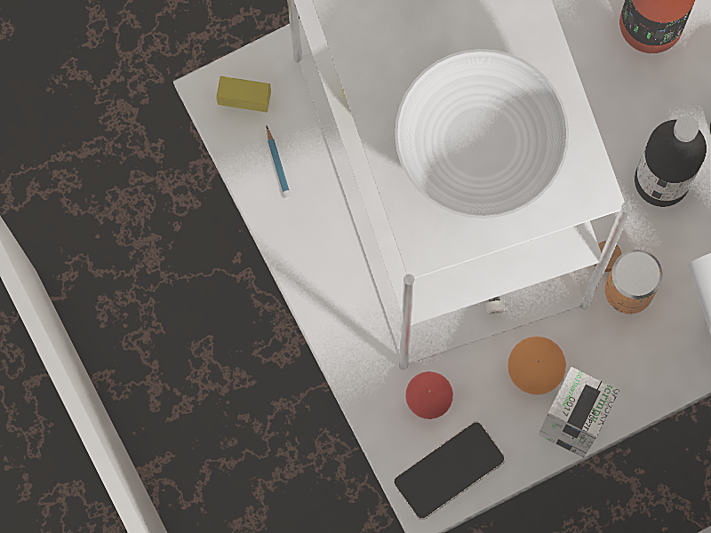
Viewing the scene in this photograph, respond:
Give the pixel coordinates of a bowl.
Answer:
[482, 133]

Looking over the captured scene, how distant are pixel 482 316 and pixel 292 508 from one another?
807 mm

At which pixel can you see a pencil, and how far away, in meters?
[278,165], 3.768 meters

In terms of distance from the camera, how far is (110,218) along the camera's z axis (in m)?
4.510

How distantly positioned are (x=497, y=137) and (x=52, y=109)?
61.63 inches

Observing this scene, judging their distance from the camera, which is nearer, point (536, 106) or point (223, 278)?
point (536, 106)

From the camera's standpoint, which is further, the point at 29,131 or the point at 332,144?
the point at 29,131

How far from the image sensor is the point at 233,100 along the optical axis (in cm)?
375.5

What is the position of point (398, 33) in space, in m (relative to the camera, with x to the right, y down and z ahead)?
(0.049, -0.264, 3.153)

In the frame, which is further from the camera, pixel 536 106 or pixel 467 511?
pixel 467 511

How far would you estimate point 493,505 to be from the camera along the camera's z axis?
3694 mm

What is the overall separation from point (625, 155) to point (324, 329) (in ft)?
1.547

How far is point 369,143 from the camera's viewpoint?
3130mm

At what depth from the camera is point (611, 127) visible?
148.94 inches

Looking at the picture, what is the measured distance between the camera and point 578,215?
3113 millimetres

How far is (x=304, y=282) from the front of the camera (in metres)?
3.747

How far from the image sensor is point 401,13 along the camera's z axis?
3.157m

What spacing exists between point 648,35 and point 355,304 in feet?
1.743

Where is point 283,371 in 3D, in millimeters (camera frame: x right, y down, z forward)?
(-115, 169, 4461)
